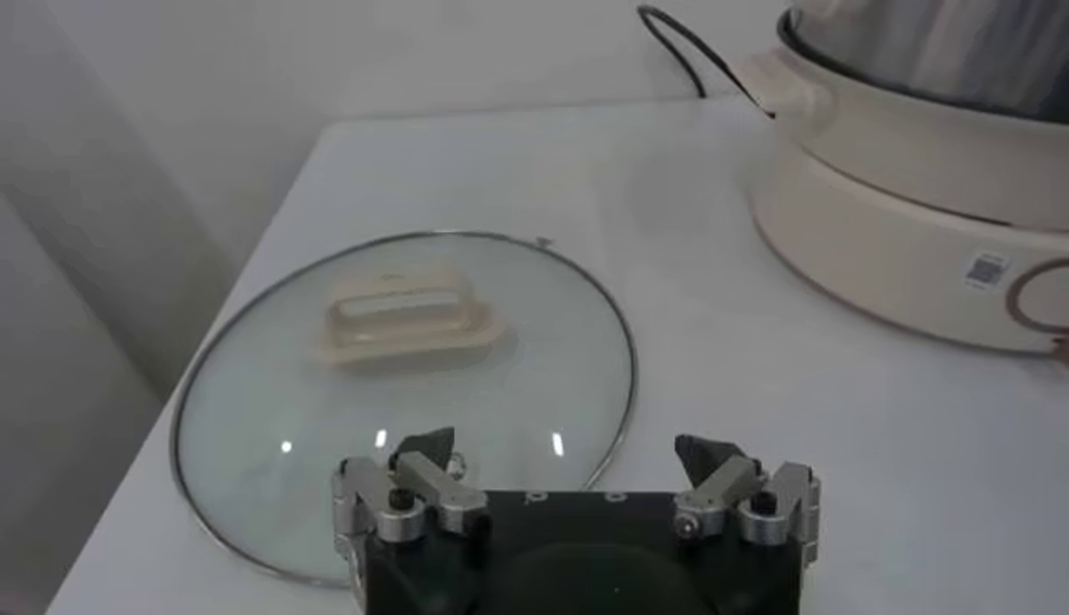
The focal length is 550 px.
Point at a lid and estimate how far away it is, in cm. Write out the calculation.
Location: (440, 330)
Edges: (180, 484), (617, 308)
Apparent span = sqrt((617 - 180)^2 + (484 - 308)^2) = 471 px
Real span ≈ 27.6 cm
Depth = focal length * real span / apparent span = 550 * 27.6 / 471 = 32.2 cm
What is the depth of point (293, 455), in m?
0.301
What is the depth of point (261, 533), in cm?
26.8
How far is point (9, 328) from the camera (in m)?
0.538
